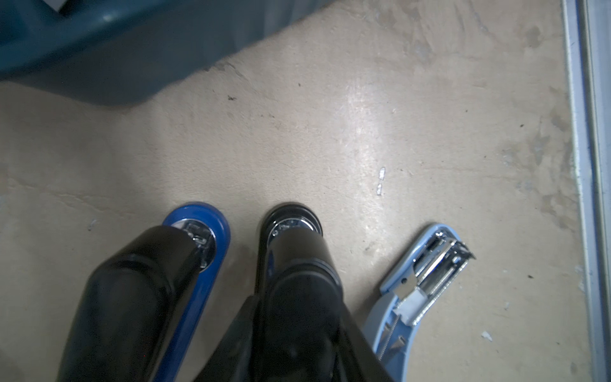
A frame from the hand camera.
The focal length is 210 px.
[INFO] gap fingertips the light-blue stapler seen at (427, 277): 8.6 cm.
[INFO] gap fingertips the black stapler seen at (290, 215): 4.4 cm.
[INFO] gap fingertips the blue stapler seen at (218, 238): 5.2 cm.
